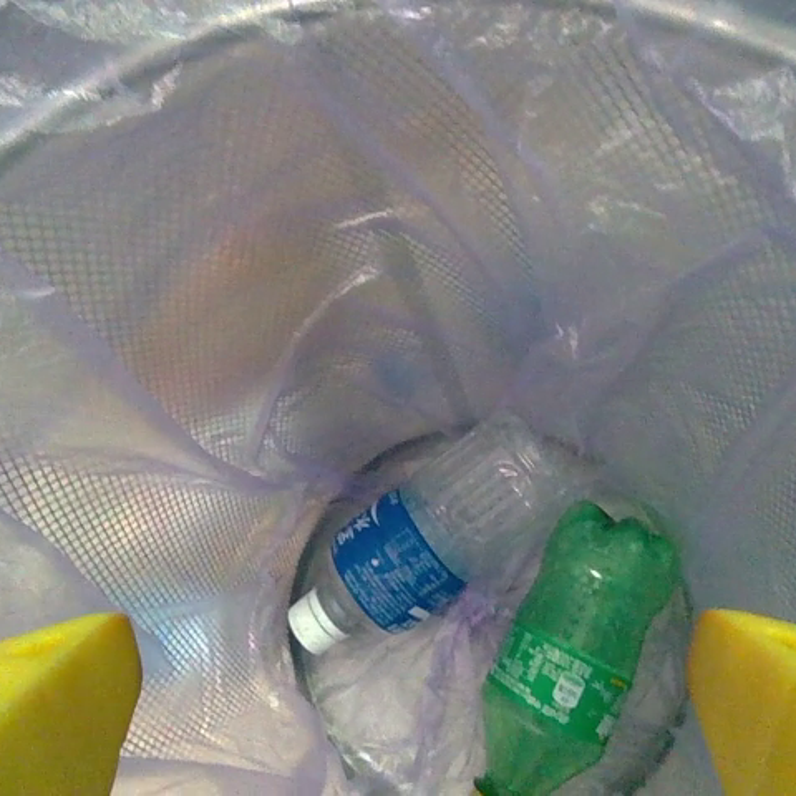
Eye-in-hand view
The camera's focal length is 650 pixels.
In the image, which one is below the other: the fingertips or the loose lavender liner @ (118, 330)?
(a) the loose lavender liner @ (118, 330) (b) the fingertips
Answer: b
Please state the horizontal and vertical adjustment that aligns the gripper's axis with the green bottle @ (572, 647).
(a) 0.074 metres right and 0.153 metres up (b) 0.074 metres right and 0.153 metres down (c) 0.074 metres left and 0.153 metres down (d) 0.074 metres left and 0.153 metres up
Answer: b
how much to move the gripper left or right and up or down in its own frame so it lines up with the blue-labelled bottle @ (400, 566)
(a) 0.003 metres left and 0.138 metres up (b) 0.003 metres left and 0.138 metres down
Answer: b
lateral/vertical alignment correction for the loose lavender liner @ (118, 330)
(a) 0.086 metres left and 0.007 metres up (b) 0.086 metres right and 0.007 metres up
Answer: a
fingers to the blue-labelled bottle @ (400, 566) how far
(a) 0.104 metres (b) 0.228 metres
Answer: b
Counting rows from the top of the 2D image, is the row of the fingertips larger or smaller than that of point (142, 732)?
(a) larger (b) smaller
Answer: b
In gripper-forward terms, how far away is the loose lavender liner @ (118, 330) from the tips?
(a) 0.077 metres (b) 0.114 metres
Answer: b
